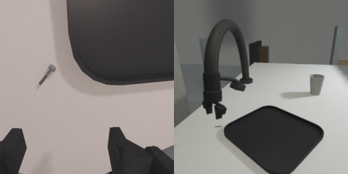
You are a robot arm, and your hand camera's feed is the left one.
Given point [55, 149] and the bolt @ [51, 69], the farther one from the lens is point [55, 149].
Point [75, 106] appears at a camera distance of 18.3 centimeters.
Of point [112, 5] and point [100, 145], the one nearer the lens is point [112, 5].
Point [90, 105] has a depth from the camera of 18.7 centimeters.
